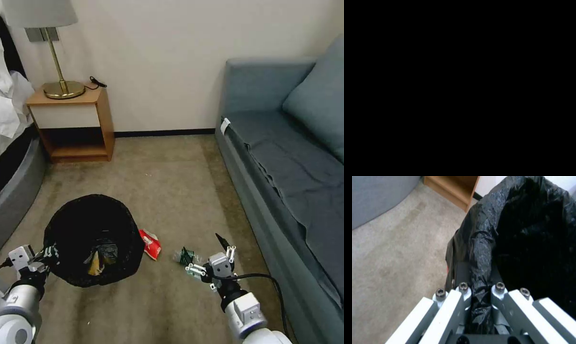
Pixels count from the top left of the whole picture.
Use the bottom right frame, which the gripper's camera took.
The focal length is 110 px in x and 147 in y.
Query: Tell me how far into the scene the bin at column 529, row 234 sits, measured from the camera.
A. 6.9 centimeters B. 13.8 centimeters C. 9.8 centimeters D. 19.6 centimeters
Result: D
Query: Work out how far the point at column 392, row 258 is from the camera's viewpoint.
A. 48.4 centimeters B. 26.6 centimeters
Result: A
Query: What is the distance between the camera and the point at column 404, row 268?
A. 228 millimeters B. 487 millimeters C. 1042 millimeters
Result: B
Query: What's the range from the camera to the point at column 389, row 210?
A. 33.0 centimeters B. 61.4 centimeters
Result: B
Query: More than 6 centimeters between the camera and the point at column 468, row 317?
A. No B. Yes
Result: B
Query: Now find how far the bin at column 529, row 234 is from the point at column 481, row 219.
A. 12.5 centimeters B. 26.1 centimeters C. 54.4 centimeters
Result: A
